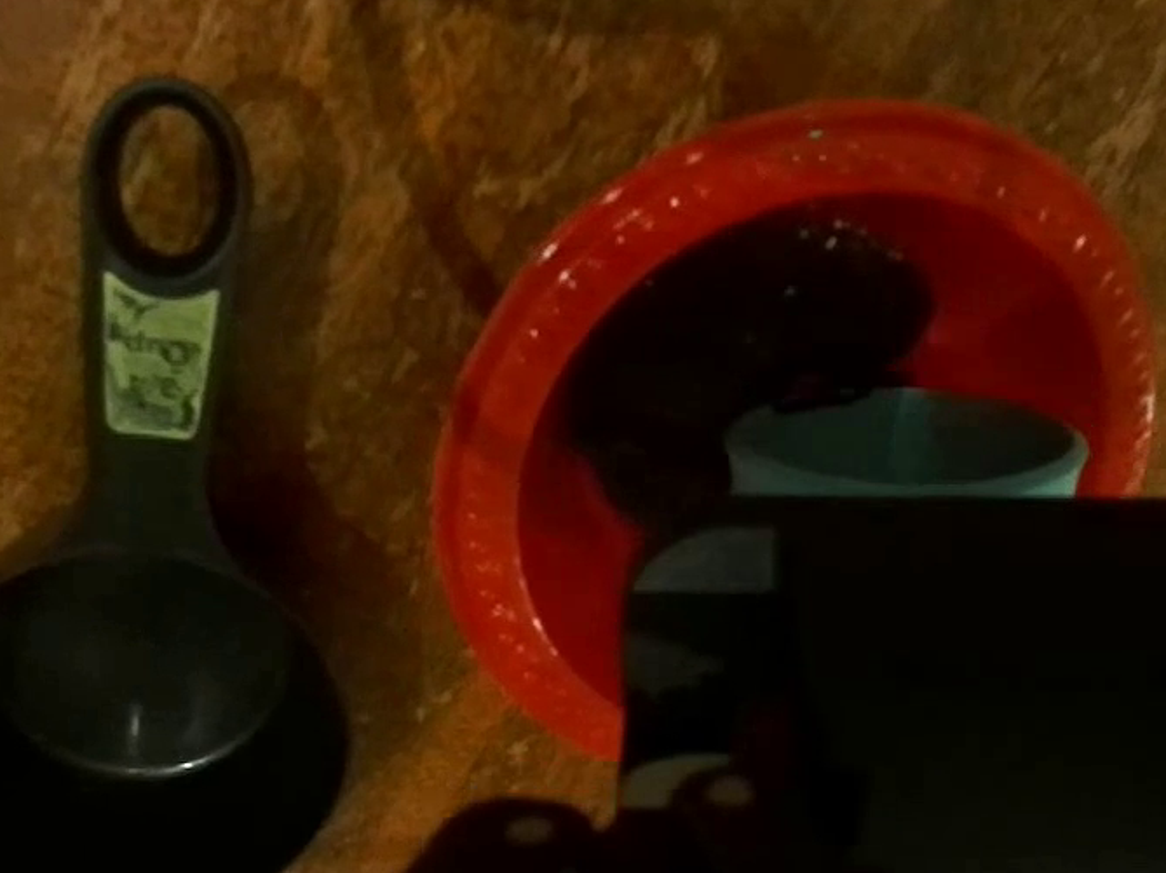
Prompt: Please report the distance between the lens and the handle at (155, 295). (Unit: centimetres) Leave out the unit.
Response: 20.2

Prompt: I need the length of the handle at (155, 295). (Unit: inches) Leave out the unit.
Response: 3.1

